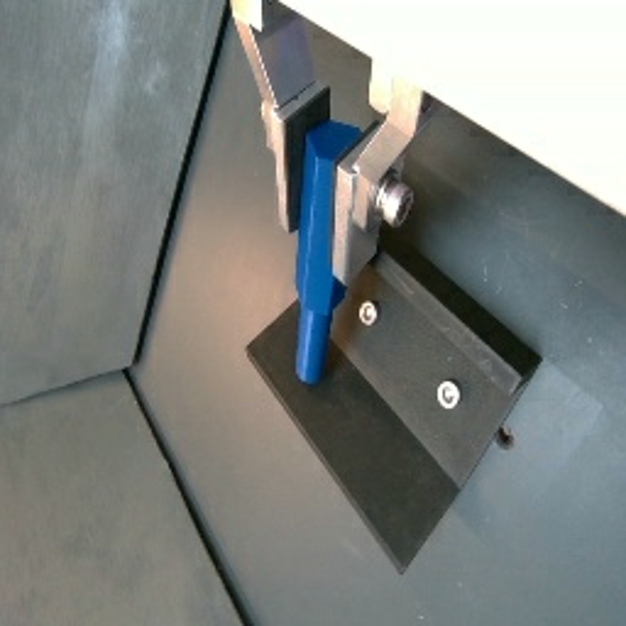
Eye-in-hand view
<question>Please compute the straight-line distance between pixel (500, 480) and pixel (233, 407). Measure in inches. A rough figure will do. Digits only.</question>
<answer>7</answer>
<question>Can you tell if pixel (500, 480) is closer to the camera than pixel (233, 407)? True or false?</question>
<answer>True</answer>
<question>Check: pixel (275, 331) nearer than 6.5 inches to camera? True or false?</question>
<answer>False</answer>
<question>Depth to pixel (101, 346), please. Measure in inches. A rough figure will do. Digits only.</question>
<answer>14</answer>
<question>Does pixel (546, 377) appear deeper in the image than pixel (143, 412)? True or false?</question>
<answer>False</answer>
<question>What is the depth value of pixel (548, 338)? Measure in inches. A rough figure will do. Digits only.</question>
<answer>6</answer>
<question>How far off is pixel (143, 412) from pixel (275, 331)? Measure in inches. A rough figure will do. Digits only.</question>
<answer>8</answer>
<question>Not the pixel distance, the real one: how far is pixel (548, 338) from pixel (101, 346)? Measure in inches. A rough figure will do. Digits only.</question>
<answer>14</answer>
